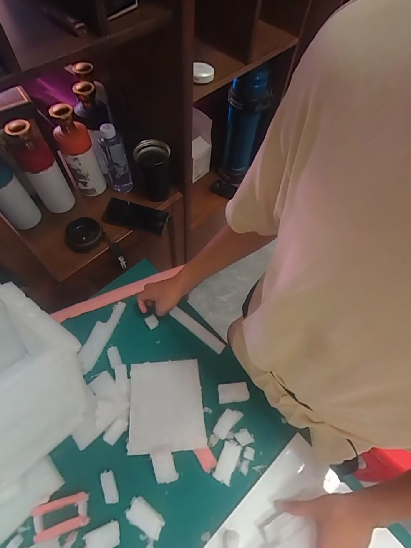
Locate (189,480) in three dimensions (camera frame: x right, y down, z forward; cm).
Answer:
(-3.2, 39.2, 53.0)

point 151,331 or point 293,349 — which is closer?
point 293,349

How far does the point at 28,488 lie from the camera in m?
0.48

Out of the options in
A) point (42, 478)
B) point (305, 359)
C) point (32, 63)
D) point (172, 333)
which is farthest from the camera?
point (172, 333)

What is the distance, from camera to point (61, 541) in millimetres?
473

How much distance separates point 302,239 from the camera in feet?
0.84

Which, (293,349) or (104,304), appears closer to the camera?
(293,349)

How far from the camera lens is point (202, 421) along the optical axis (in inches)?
21.86

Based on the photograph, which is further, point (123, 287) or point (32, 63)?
point (123, 287)

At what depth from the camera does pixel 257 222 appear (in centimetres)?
43.9

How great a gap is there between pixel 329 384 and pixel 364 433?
0.10 meters

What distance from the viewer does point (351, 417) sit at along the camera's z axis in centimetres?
35.1

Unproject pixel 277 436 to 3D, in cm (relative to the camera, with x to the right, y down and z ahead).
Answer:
(14.4, 32.9, 57.0)

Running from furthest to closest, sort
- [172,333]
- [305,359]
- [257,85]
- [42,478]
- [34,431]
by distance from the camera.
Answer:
[257,85]
[172,333]
[42,478]
[34,431]
[305,359]

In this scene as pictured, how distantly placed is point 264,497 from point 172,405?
23.4 centimetres

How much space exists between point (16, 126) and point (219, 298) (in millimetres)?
1161

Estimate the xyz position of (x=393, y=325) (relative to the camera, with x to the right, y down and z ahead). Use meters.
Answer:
(0.148, 0.041, 0.225)

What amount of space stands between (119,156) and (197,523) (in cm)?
79.7

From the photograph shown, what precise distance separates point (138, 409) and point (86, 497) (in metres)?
0.16

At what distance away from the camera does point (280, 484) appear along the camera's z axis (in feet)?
1.75

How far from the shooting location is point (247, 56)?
641 mm

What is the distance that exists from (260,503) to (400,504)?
0.24 meters

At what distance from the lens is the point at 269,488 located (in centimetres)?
53.2
